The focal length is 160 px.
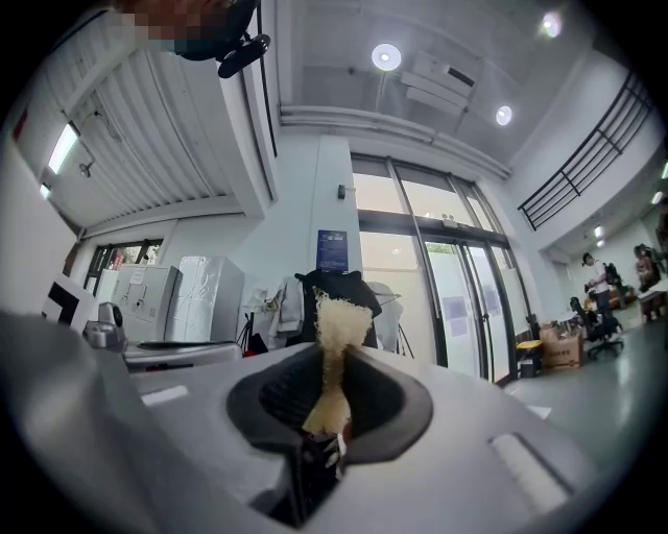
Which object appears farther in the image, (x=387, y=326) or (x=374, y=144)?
(x=374, y=144)

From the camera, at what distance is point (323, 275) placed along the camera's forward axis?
1.107 metres

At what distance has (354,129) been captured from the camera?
8.493ft

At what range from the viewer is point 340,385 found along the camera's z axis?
9.5 centimetres

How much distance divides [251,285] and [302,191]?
50.40 inches

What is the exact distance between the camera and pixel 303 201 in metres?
1.765

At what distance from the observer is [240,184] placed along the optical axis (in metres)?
1.196

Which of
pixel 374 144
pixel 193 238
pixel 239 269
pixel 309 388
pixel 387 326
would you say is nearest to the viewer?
pixel 309 388

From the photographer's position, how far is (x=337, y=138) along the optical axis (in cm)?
257.1

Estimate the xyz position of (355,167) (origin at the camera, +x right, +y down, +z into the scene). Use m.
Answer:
(0.390, -1.975, 2.826)

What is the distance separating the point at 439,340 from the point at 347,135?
3902 millimetres

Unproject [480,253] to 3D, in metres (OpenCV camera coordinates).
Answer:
(2.622, -0.215, 2.240)

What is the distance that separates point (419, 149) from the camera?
111.02 inches

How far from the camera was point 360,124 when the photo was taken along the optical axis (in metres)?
2.473

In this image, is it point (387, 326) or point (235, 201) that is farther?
point (235, 201)

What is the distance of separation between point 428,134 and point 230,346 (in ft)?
14.530

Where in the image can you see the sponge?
[332, 344]

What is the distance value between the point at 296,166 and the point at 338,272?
6.117 feet
